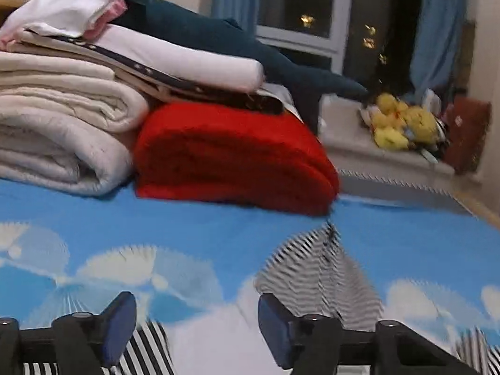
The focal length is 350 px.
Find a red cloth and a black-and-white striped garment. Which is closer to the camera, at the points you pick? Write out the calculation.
Red cloth: pixel (194, 152), depth ≈ 87.9 cm
Black-and-white striped garment: pixel (144, 366), depth ≈ 42.6 cm
Compare the depths: 42.6 < 87.9
Answer: black-and-white striped garment
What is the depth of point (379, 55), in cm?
191.0
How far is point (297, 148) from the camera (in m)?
0.862
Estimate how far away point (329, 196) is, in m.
0.923
